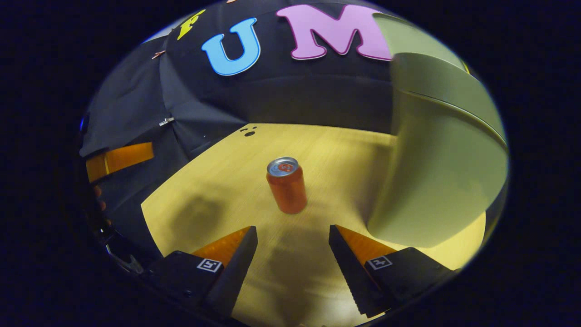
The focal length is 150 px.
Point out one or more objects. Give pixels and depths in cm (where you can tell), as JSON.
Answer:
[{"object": "wooden table", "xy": [218, 181], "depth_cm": 40.8}, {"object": "pale green bin", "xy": [435, 168]}, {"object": "pop can", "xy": [286, 185], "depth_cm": 22.5}]

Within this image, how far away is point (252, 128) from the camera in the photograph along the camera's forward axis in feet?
2.416

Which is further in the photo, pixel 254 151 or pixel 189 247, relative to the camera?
pixel 254 151

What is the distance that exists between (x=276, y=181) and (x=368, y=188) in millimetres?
210

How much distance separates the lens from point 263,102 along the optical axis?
0.589 meters

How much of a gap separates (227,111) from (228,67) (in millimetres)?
327

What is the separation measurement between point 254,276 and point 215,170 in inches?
15.93

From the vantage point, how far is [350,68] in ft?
1.032

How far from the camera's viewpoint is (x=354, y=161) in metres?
0.377

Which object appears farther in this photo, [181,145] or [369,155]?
[181,145]

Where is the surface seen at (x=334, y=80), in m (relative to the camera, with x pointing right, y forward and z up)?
(0.143, 0.378, 0.320)

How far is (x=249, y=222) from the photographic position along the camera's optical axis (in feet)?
0.901

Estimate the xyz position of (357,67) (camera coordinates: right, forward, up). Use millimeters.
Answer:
(200, 302, 340)

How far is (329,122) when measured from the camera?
1.813 feet

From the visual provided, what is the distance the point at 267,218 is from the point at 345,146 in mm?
339

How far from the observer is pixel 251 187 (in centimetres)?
36.5

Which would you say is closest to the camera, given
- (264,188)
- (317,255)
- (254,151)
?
(317,255)

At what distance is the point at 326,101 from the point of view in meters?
0.468
